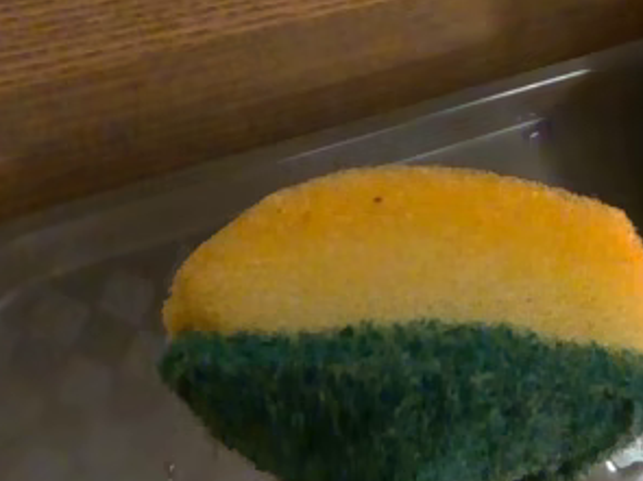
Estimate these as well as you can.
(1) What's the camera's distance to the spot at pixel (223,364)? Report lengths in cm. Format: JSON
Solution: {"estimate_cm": 7}
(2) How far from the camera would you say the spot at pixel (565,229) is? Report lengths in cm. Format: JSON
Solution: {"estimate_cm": 7}
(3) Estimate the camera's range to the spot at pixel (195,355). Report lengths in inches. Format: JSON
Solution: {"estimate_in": 3}
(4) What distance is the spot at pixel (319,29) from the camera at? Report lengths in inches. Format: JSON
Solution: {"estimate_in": 8}
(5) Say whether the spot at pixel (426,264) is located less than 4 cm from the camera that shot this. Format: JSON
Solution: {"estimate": false}
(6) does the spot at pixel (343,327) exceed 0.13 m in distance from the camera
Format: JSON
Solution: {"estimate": false}
